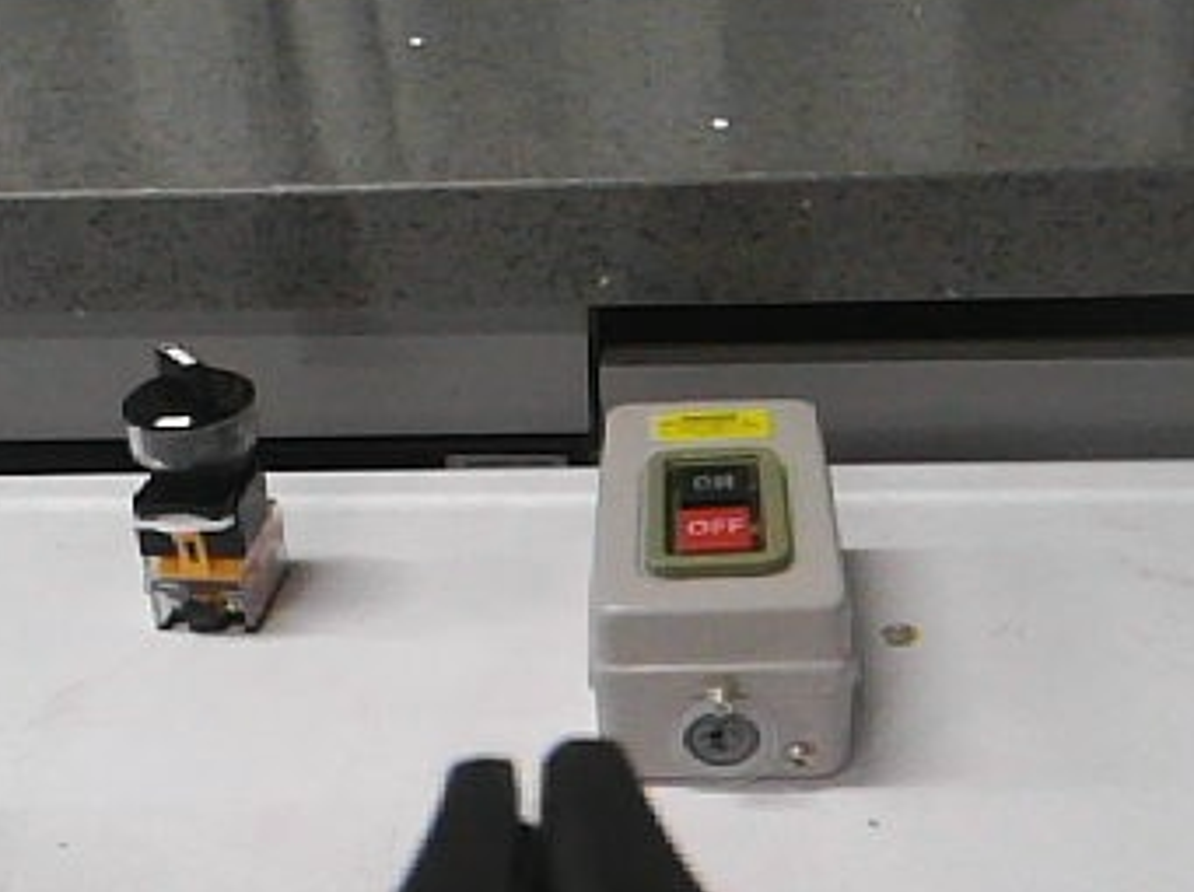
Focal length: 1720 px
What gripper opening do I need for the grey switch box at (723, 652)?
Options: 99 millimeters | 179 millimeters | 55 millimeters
55 millimeters

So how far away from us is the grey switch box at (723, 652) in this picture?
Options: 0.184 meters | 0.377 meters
0.377 meters

